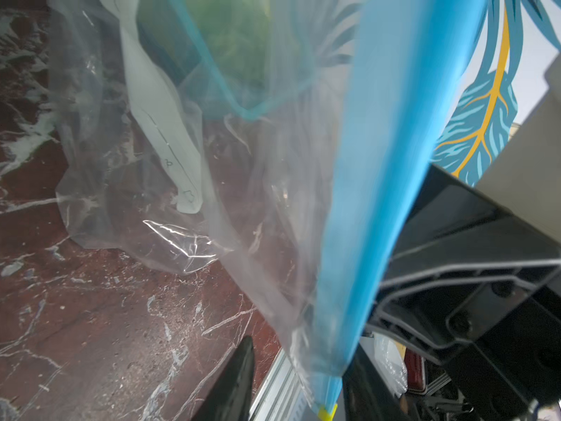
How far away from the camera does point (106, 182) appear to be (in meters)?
0.273

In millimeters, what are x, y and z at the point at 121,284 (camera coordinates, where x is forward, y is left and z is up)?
(267, 169, -74)

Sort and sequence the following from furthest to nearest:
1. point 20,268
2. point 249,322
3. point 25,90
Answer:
point 249,322
point 25,90
point 20,268

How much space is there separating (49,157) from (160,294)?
0.555 ft

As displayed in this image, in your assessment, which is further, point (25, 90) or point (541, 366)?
point (25, 90)

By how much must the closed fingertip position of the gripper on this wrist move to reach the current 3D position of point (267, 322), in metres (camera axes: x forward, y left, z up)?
(0.324, 0.029, -0.135)

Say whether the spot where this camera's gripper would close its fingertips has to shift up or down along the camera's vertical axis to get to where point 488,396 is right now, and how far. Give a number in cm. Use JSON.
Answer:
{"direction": "down", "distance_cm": 2.2}

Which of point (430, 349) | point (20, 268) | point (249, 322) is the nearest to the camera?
point (430, 349)

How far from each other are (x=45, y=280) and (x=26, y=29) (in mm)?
225

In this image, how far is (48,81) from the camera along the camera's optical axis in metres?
0.251

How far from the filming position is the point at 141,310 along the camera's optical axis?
27.7 cm

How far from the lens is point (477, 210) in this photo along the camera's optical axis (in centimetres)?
9.0

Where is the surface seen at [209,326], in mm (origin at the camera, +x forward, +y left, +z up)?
(337, 97, -151)

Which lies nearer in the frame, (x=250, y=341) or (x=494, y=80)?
(x=250, y=341)

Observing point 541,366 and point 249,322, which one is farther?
point 249,322

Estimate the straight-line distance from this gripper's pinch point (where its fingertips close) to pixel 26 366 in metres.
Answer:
0.251

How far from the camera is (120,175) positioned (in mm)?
284

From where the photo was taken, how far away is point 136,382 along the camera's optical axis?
0.861 ft

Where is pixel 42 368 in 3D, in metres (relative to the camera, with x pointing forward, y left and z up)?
(0.214, 0.199, -0.124)

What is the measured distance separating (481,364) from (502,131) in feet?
2.023

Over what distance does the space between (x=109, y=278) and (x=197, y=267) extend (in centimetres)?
10.1

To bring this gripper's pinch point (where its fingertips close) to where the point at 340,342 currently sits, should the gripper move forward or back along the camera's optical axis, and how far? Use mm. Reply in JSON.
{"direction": "back", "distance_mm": 23}

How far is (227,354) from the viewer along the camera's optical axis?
35.0 cm

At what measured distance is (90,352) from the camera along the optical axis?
0.239m

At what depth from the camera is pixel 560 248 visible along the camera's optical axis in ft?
0.247

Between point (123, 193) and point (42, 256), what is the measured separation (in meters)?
0.087

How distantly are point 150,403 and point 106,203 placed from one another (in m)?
0.209
